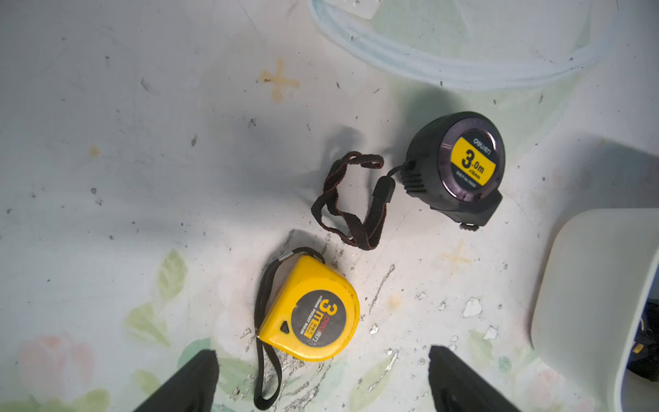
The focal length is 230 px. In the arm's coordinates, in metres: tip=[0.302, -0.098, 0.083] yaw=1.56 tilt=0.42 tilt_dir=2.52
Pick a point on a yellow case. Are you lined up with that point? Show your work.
Yellow case: pixel (316, 296)
Going straight down, the gripper lands at: (303, 299)
Offset right in the image ≈ 0.008 m
Offset up in the image ≈ 0.001 m
Image right, in the arm's axes = (cos(yaw), sin(yaw)) = (cos(1.56), sin(1.56)) = (0.011, 1.000)
Image up, in the arm's axes = (-sin(yaw), cos(yaw)) = (-1.000, 0.011)
Move = offset right × image right + offset up × image up = 0.008 × (0.011, 1.000) + 0.001 × (-1.000, 0.011) = (-0.001, 0.008) m
New position = tip + move = (0.302, -0.098) + (-0.001, 0.008) = (0.301, -0.090) m
Distance to move = √((-0.001)² + 0.008²) = 0.008 m
Lined up (within 0.02 m)? 0.008 < 0.02, so yes
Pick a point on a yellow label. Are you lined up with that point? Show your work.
Yellow label: pixel (470, 160)
Going straight down, the gripper lands at: (303, 299)
Offset right in the image ≈ 0.102 m
Offset up in the image ≈ 0.077 m
Image right, in the arm's axes = (cos(yaw), sin(yaw)) = (cos(1.56), sin(1.56)) = (0.011, 1.000)
Image up, in the arm's axes = (-sin(yaw), cos(yaw)) = (-1.000, 0.011)
Move = offset right × image right + offset up × image up = 0.102 × (0.011, 1.000) + 0.077 × (-1.000, 0.011) = (-0.076, 0.103) m
New position = tip + move = (0.302, -0.098) + (-0.076, 0.103) = (0.226, 0.005) m
Distance to move = √((-0.076)² + 0.103²) = 0.128 m
Lined up (within 0.02 m)? 0.128 ≥ 0.02, so no
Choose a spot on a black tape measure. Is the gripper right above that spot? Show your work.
Black tape measure: pixel (451, 169)
Going straight down, the gripper lands at: (303, 299)
Offset right in the image ≈ 0.089 m
Offset up in the image ≈ 0.072 m
Image right, in the arm's axes = (cos(yaw), sin(yaw)) = (cos(1.56), sin(1.56)) = (0.011, 1.000)
Image up, in the arm's axes = (-sin(yaw), cos(yaw)) = (-1.000, 0.011)
Move = offset right × image right + offset up × image up = 0.089 × (0.011, 1.000) + 0.072 × (-1.000, 0.011) = (-0.071, 0.090) m
New position = tip + move = (0.302, -0.098) + (-0.071, 0.090) = (0.231, -0.008) m
Distance to move = √((-0.071)² + 0.090²) = 0.115 m
Lined up (within 0.02 m)? 0.115 ≥ 0.02, so no
